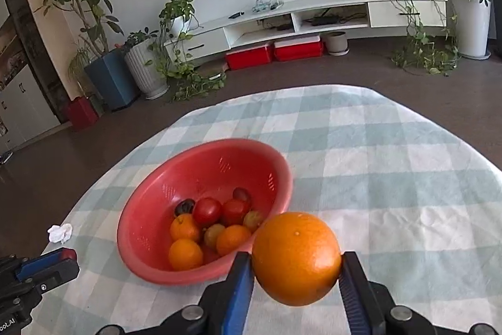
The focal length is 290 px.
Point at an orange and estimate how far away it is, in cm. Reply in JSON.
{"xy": [296, 266], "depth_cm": 10.6}
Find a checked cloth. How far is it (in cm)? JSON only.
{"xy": [411, 199], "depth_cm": 28.9}
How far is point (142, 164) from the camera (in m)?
0.458
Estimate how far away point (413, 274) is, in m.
0.229
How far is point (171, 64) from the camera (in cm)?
196.7
